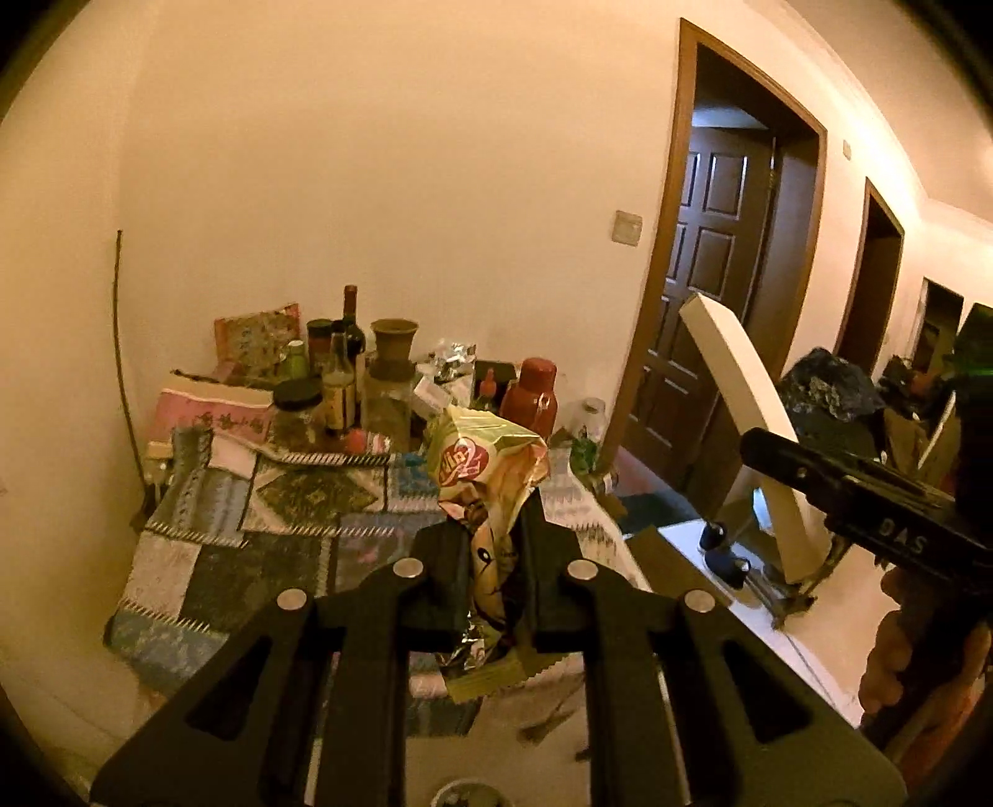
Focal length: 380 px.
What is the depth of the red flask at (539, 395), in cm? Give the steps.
True size ≈ 8.7 cm
Edges: (514, 383), (557, 404)
Apparent size = √((557 - 514)² + (404 - 383)²) = 48 px
Distance = focal length × true size / apparent size = 380 × 8.7 / 48 = 68.9 cm
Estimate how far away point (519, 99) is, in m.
0.682
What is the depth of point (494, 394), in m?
0.708
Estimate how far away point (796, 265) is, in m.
1.131
